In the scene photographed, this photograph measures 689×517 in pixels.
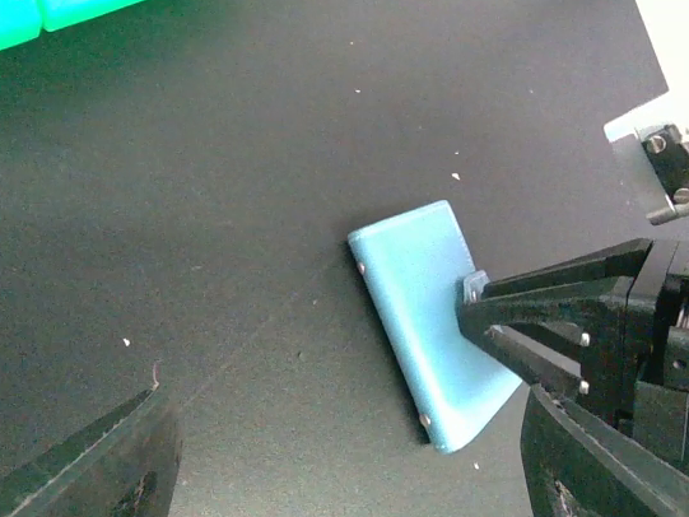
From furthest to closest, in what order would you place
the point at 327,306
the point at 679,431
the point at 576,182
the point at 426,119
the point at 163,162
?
1. the point at 576,182
2. the point at 426,119
3. the point at 327,306
4. the point at 163,162
5. the point at 679,431

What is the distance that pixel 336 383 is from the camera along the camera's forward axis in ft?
0.685

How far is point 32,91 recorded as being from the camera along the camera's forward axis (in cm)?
16.9

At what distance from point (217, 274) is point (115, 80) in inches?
3.29

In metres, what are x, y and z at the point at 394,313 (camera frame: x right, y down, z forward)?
(0.022, 0.024, 0.221)

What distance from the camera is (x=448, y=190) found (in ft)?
0.958

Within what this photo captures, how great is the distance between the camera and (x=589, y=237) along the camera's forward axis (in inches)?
14.98

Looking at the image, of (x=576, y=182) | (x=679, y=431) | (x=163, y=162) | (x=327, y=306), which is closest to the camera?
(x=679, y=431)

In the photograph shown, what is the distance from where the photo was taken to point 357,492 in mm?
200

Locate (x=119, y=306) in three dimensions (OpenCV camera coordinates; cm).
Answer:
(-7.5, 1.6, 16.7)

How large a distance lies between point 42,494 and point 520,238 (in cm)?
30.7

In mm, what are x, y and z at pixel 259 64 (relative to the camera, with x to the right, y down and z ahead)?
(-40, -92, 233)

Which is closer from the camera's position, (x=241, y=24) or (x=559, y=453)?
(x=559, y=453)

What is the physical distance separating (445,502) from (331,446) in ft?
0.217

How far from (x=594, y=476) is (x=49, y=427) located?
0.144m

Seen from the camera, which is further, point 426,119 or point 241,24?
point 426,119

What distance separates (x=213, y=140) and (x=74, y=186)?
5.9 cm

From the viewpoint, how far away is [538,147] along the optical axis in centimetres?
37.4

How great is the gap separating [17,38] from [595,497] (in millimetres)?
181

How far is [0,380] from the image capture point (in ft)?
0.468

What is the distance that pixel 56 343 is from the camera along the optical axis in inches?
6.03

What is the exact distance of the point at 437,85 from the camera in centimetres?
31.7

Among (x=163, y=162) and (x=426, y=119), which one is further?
(x=426, y=119)
